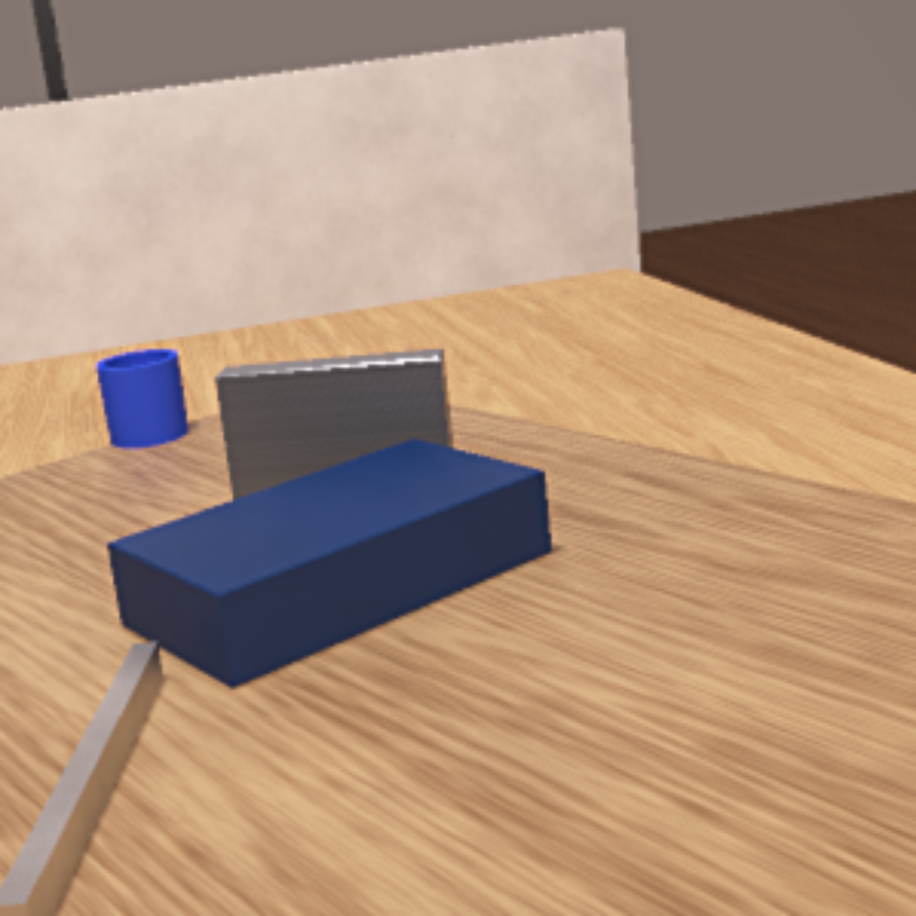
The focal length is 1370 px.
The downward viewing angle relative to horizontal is 18°.
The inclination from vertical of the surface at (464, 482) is 89°.
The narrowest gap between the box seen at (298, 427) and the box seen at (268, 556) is 11 mm.
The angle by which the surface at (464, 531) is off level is 90°.
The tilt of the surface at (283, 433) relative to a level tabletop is 90°.
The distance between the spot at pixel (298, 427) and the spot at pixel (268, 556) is 141 mm.
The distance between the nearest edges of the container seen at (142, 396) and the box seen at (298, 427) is 127 mm.
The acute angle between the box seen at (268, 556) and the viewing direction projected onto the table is 51°.
